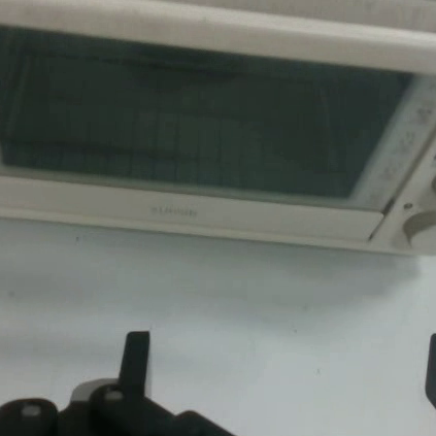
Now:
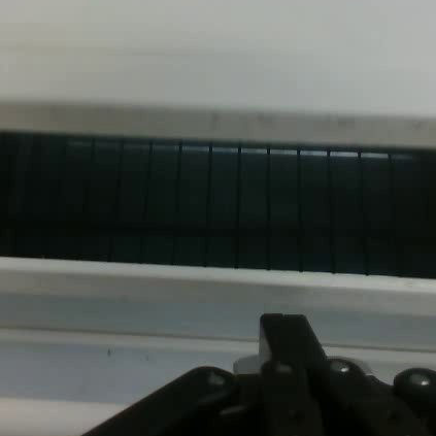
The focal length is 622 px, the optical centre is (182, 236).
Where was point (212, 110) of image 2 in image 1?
out of view
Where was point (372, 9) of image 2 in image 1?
out of view
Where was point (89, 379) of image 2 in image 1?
[66, 244]
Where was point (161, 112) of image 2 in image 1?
out of view
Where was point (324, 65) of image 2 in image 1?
out of view
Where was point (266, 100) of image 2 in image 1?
out of view
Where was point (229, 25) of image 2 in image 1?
out of view
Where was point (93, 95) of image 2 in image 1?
out of view
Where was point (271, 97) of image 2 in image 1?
out of view
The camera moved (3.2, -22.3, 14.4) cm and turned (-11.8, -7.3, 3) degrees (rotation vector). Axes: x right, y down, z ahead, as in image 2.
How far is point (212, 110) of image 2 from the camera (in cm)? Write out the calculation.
Match in image 1: out of view, so can't triangulate
Depth by eye ≈ 20.5 cm
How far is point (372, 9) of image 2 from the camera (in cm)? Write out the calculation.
Match in image 1: out of view, so can't triangulate
Depth by eye ≈ 22.0 cm
